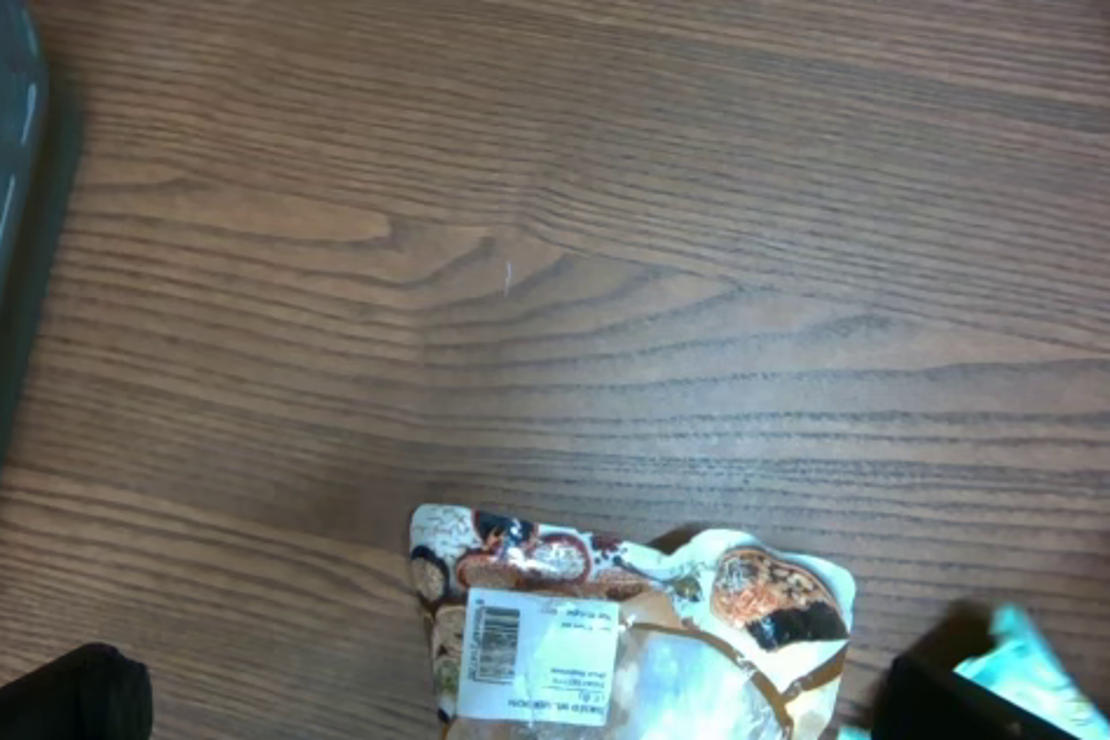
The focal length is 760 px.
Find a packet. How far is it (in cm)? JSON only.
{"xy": [635, 663], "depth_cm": 24.9}
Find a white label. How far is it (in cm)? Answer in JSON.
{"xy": [537, 640], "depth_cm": 24.0}
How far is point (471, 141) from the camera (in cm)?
28.5
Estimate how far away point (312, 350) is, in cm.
28.3
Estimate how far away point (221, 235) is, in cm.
28.7
